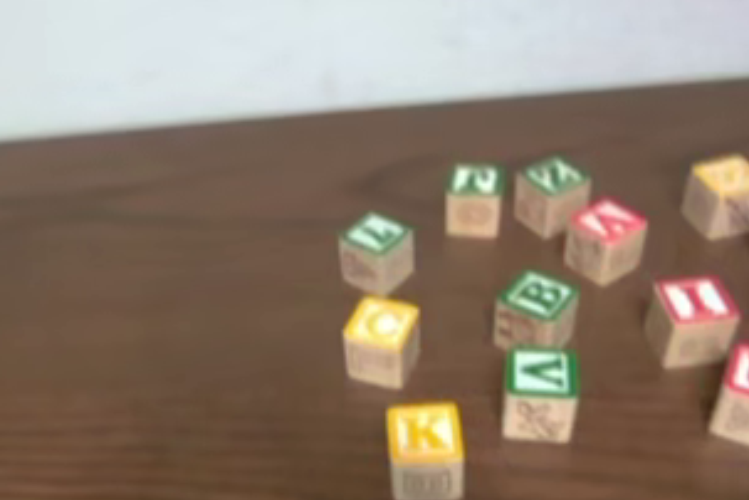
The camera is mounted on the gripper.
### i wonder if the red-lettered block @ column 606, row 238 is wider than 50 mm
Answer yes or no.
No.

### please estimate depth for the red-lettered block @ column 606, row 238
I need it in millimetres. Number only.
411

